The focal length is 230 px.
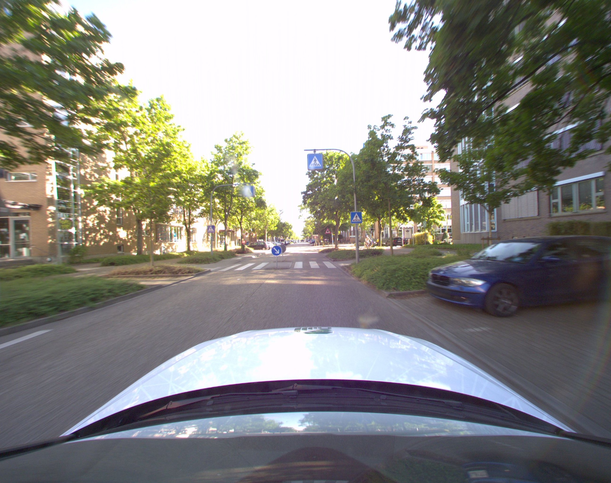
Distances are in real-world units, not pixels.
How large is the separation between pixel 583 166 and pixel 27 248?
133 ft

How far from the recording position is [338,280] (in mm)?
8912

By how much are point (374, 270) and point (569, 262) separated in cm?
444

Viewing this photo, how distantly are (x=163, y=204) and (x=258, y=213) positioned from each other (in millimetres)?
35093

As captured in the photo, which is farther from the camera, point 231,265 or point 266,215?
point 266,215

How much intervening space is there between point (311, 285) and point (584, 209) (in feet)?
62.8

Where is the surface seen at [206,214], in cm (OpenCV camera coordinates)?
(-1284, -315, 2835)

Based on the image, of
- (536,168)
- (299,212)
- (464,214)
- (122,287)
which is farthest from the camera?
(299,212)

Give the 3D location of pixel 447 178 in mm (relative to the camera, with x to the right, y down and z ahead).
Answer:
(7007, -3106, 11661)

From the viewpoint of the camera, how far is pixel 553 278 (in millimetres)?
4300

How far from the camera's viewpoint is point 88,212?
18565 millimetres

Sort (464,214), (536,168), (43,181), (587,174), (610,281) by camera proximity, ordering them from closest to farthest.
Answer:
(610,281)
(536,168)
(587,174)
(43,181)
(464,214)

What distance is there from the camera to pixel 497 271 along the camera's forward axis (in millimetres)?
4299

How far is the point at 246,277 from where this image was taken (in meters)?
9.89

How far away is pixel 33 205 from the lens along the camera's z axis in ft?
50.3

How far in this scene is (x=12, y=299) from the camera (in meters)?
5.04

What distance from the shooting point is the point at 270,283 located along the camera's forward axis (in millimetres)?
8303

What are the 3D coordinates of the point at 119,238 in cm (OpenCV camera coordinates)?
(-1799, -18, 2159)

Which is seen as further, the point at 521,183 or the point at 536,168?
the point at 521,183

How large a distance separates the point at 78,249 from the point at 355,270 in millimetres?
20308

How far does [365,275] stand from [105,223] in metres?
23.4

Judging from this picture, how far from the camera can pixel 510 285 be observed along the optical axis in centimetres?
441

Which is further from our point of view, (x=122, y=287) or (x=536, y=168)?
(x=536, y=168)
